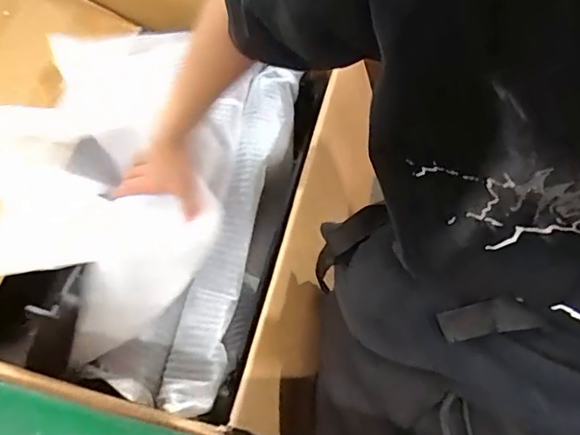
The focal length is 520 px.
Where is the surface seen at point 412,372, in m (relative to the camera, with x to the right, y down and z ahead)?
(0.100, 0.126, 0.426)

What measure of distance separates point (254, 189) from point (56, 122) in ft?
0.795

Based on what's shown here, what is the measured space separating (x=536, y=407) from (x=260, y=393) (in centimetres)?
24.7

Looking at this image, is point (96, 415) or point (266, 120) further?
point (266, 120)

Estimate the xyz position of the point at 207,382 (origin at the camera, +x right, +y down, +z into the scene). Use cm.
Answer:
(-8.7, 17.3, 55.0)

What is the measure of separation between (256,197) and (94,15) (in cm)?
39.6

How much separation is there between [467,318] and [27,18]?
2.351 feet

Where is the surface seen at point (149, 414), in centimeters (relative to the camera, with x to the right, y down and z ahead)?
(-13.0, 18.3, 48.6)

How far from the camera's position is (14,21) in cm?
74.5

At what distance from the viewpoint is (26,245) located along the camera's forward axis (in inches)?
23.05

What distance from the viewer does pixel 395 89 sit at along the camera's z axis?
0.276 metres

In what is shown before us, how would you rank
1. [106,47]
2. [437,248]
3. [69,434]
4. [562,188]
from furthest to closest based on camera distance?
1. [106,47]
2. [437,248]
3. [562,188]
4. [69,434]

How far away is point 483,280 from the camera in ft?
1.205

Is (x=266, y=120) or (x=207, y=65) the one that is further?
(x=266, y=120)

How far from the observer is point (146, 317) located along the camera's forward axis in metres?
0.548

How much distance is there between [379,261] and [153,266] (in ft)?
0.859

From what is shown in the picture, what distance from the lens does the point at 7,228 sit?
1.987ft

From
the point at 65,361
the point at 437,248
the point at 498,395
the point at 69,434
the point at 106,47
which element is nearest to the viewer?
the point at 69,434

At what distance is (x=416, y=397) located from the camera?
426mm

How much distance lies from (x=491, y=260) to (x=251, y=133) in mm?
401

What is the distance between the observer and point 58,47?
636 mm

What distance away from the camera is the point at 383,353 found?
43.4cm

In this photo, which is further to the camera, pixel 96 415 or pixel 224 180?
pixel 224 180
